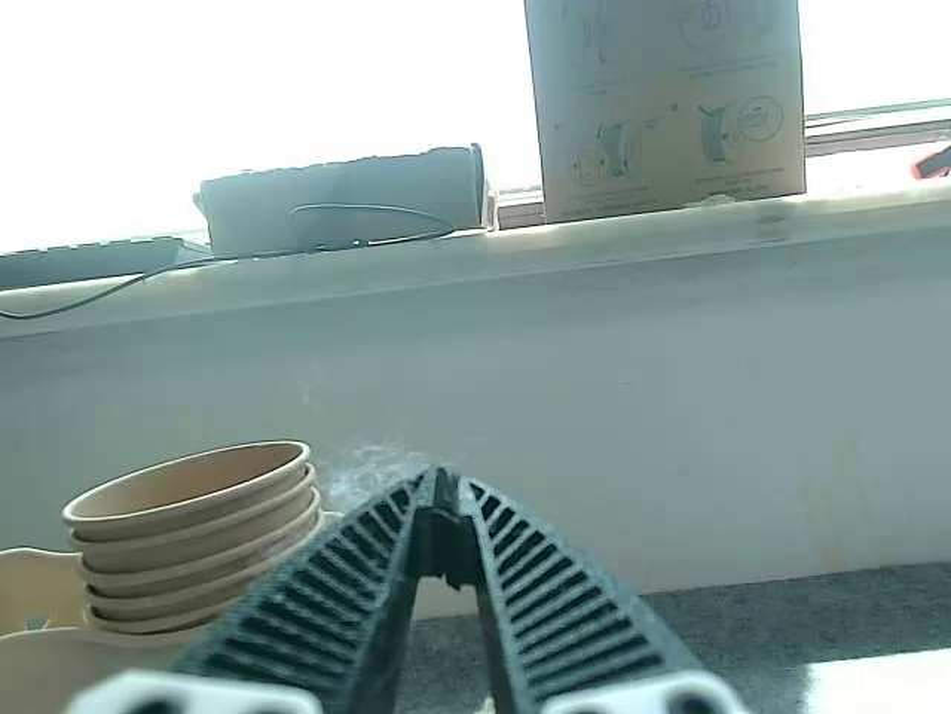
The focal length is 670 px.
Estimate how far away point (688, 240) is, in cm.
44.0
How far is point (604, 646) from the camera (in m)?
0.08
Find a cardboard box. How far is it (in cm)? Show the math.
Position in the image: (661, 97)
Edge pixels: (536, 112), (801, 85)
Span in the image = sqrt((801 - 536)^2 + (112 - 85)^2) = 266 px
Real span ≈ 17.9 cm
Distance from the camera = focal length * real span / span in the image = 670 * 17.9 / 266 = 45.1 cm
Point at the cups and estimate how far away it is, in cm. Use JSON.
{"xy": [193, 513], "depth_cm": 18.5}
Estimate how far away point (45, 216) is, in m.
0.85
